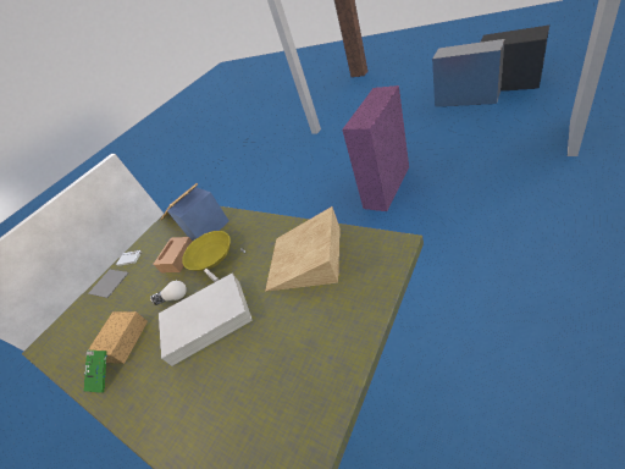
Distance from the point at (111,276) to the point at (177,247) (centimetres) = 22.0
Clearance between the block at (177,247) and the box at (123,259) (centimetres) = 11.4
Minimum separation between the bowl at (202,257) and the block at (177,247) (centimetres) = 1.2
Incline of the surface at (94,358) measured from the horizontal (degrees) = 35
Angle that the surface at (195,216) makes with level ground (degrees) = 89
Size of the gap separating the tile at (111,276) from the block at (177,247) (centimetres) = 11.3
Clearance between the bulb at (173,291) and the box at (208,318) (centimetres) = 3.3
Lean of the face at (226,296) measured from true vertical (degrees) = 90
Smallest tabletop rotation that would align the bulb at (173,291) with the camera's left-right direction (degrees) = 19
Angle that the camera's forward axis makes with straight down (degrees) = 48
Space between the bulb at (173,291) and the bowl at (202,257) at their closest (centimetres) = 3.2
